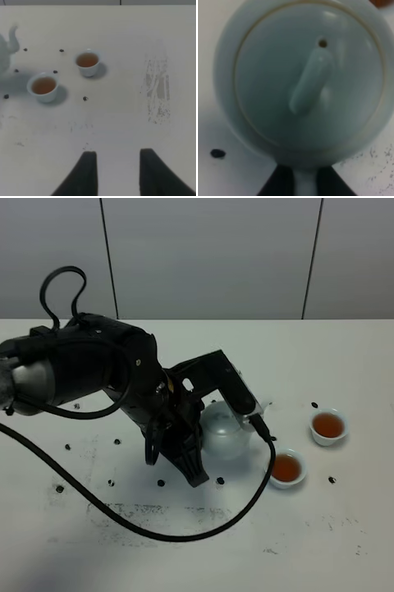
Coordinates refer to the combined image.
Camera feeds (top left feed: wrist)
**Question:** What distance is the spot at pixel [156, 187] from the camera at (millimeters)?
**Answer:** 85 mm

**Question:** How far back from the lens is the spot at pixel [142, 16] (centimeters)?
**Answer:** 64.7 cm

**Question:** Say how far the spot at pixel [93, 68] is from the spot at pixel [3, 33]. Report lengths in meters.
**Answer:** 0.296 m

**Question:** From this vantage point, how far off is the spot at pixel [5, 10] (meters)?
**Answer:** 0.718 m

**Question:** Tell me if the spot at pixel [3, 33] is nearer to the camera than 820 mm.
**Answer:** yes

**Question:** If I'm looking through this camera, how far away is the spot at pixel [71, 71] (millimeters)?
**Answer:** 533 mm

